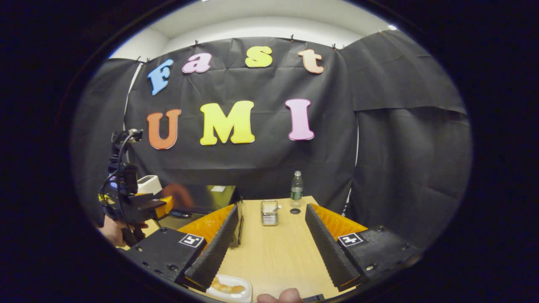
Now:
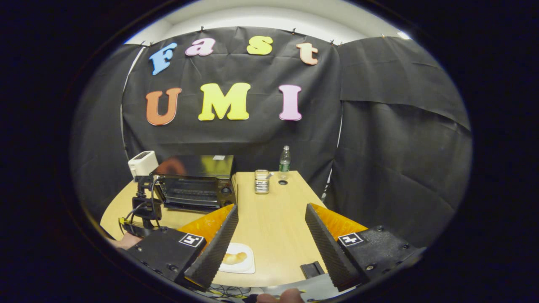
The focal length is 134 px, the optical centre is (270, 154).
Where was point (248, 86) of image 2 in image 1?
[251, 103]
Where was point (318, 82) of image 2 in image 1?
[328, 92]
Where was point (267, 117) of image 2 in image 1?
[275, 138]
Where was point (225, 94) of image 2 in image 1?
[226, 115]
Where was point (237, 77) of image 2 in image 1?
[238, 95]
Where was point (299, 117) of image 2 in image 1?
[311, 135]
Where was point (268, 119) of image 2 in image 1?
[276, 141]
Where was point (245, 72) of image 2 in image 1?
[246, 88]
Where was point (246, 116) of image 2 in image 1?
[251, 138]
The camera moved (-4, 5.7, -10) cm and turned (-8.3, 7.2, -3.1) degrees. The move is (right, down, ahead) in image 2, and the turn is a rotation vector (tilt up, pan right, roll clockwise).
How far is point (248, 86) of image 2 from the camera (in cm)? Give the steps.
In image 1: (251, 103)
Lens distortion: too large to triangulate
Depth ≈ 80.5 cm
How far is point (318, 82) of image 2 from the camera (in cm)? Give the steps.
In image 1: (328, 92)
Lens distortion: too large to triangulate
Depth ≈ 87.2 cm
